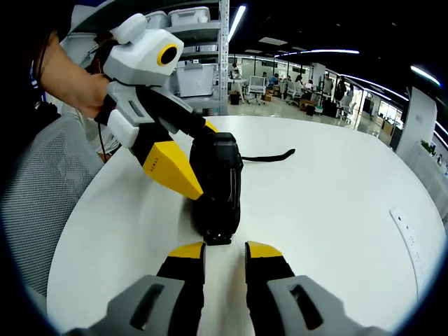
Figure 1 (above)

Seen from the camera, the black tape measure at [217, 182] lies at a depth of 11.7 cm.
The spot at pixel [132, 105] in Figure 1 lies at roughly 9.5 cm from the camera.
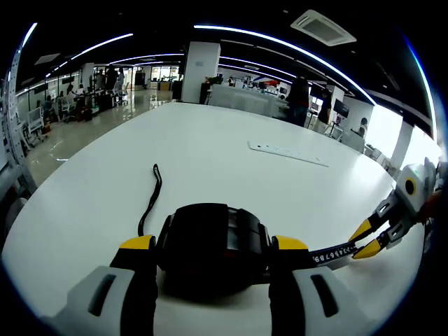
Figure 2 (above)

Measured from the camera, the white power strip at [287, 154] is 41.0 cm away.
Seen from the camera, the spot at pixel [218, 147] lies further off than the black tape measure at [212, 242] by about 29.6 cm.
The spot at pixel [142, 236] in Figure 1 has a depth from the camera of 13.8 cm.
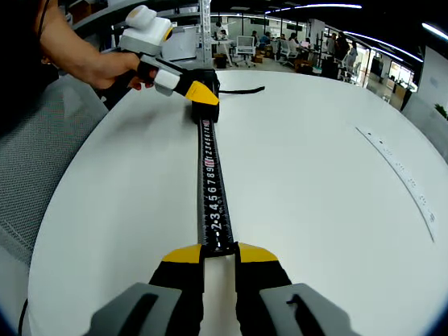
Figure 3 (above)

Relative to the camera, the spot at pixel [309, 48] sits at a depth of 382.4 cm.
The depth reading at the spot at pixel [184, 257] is 8.4 cm.
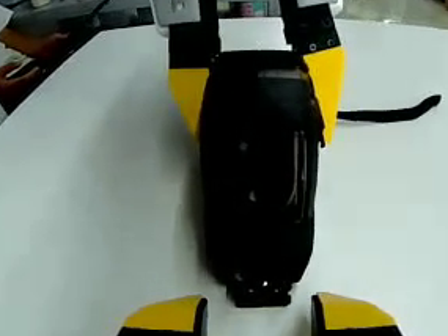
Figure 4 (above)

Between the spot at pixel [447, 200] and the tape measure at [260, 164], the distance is 13.4 cm.
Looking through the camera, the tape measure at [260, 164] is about 11.5 cm away.
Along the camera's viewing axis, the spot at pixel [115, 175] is 21.2 cm out.
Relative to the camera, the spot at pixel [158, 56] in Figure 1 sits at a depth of 9.7 cm.
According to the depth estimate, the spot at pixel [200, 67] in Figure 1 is 84.5 cm from the camera.
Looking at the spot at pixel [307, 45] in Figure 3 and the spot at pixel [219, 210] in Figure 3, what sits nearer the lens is the spot at pixel [219, 210] in Figure 3.
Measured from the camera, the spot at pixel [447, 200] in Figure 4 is 16.7 cm away.
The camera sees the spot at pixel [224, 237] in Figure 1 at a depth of 13.3 cm.
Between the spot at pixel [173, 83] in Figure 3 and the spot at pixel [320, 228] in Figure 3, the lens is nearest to the spot at pixel [320, 228] in Figure 3.
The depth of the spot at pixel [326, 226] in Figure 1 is 14.6 cm.
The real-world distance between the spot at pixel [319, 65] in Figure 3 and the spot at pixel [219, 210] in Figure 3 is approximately 529.6 cm.
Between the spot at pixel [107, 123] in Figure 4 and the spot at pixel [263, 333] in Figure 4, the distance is 20.3 cm.
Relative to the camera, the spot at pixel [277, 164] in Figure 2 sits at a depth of 34.4 cm.
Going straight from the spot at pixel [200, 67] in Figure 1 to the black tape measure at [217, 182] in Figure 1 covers 106.4 cm.
